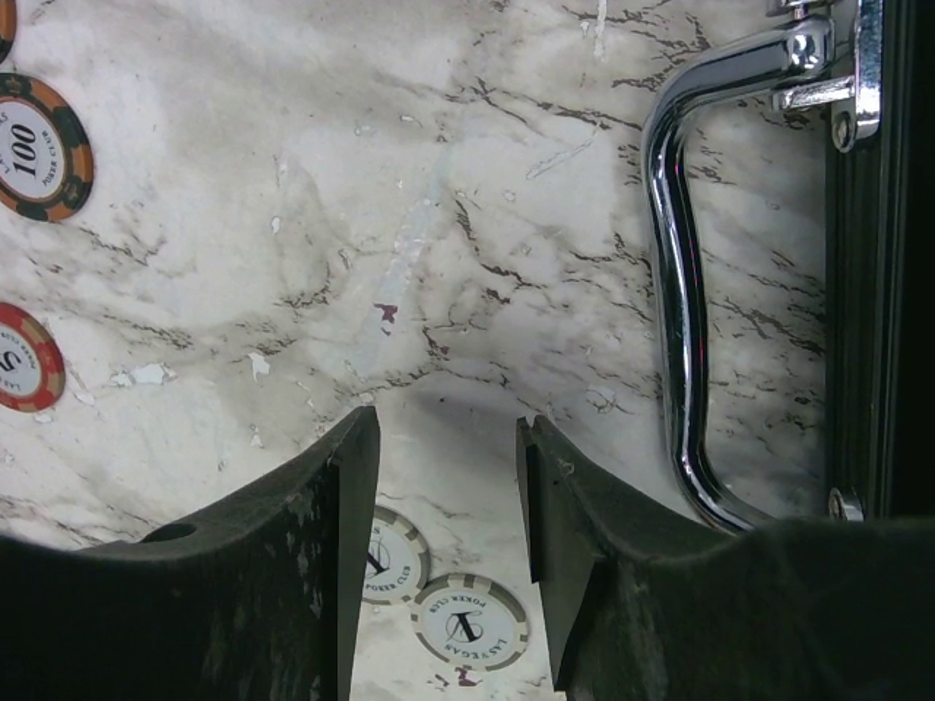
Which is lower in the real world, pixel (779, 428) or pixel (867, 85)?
It's pixel (779, 428).
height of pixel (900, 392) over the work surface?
Its height is 3.6 cm.
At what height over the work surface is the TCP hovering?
I'd estimate 1.6 cm.
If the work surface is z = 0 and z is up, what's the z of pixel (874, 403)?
It's 3.4 cm up.
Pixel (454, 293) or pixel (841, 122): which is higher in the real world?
It's pixel (841, 122).
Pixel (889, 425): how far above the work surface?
Its height is 3.5 cm.
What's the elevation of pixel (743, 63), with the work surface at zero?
It's 2.5 cm up.
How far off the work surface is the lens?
It's 14.3 cm up.
